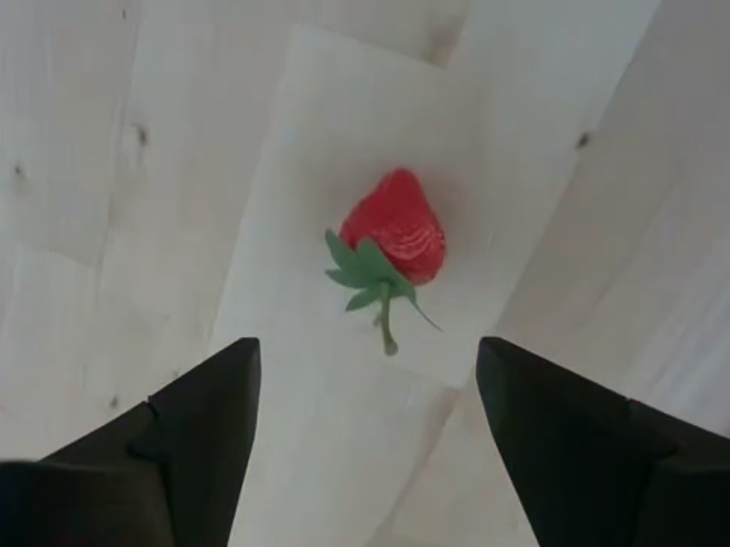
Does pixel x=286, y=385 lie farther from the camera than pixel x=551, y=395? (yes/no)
Yes.

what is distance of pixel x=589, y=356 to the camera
7 inches.

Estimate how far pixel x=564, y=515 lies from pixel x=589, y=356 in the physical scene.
4 inches.

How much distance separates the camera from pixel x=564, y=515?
3 inches.

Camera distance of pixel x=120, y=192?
7 inches.

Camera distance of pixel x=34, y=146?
6 inches.

